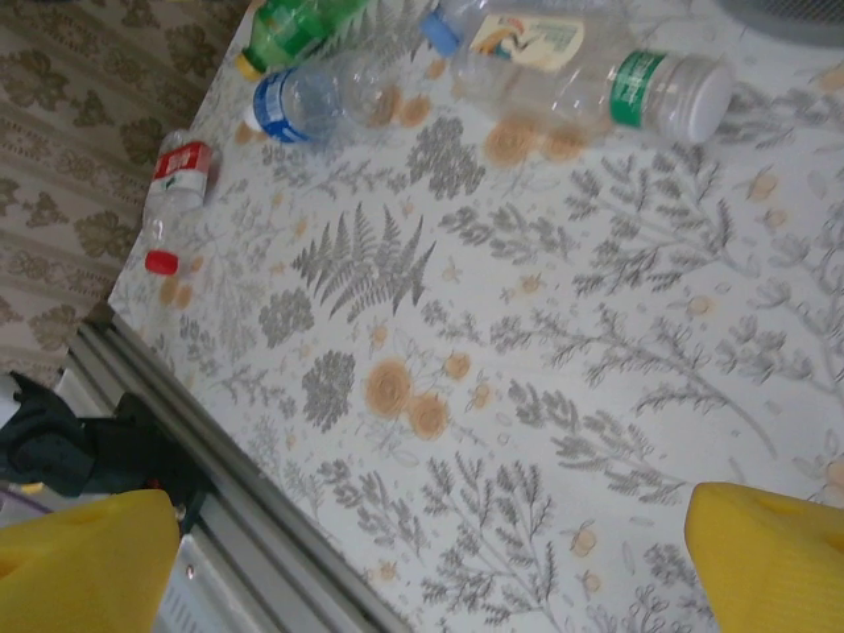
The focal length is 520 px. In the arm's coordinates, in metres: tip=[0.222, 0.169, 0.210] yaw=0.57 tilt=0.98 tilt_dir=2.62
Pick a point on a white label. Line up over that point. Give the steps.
White label: pixel (541, 42)
Spot straight below the gripper: (664, 514)
Offset right in the picture ≈ -0.007 m
Offset up in the picture ≈ 0.250 m
Picture right, in the arm's axes = (cos(yaw), sin(yaw)) = (cos(0.57), sin(0.57)) = (0.842, 0.540)
Picture up, in the arm's axes = (-sin(yaw), cos(yaw)) = (-0.540, 0.842)
Move = offset right × picture right + offset up × picture up = -0.007 × (0.842, 0.540) + 0.250 × (-0.540, 0.842) = (-0.141, 0.207) m
Goal = tip + move = (0.222, 0.169) + (-0.141, 0.207) = (0.081, 0.376) m
Distance to move = √((-0.141)² + 0.207²) = 0.250 m
Lined up before moving (within 0.02 m)? 0.250 ≥ 0.02, so no
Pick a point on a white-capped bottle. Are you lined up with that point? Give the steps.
White-capped bottle: pixel (558, 69)
Spot straight below the gripper: (664, 514)
Offset right in the picture ≈ 0.000 m
Offset up in the picture ≈ 0.228 m
Picture right, in the arm's axes = (cos(yaw), sin(yaw)) = (cos(0.57), sin(0.57)) = (0.842, 0.540)
Picture up, in the arm's axes = (-sin(yaw), cos(yaw)) = (-0.540, 0.842)
Move = offset right × picture right + offset up × picture up = 0.000 × (0.842, 0.540) + 0.228 × (-0.540, 0.842) = (-0.123, 0.192) m
Goal = tip + move = (0.222, 0.169) + (-0.123, 0.192) = (0.099, 0.361) m
Distance to move = √((-0.123)² + 0.192²) = 0.228 m
Lined up (within 0.02 m)? 0.228 ≥ 0.02, so no
